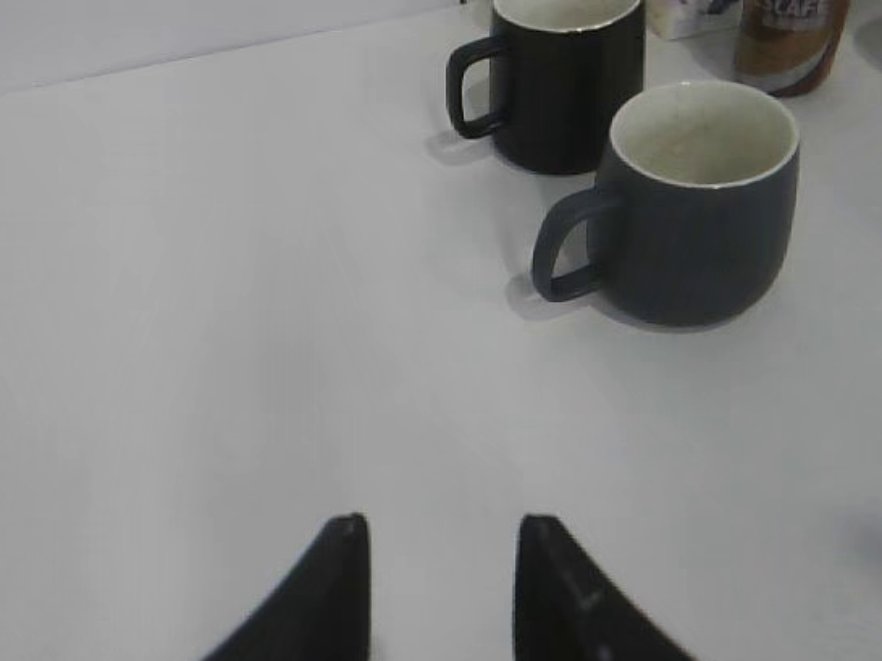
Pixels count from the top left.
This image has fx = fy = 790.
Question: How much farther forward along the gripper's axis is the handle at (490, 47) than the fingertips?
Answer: Around 35.9 centimetres

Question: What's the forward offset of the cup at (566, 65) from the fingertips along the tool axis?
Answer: Around 34.5 centimetres

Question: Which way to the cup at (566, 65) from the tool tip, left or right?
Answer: Right

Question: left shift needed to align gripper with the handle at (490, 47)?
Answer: No

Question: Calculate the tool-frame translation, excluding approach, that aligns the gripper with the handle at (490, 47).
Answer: 3.2 centimetres to the right, 7.9 centimetres up

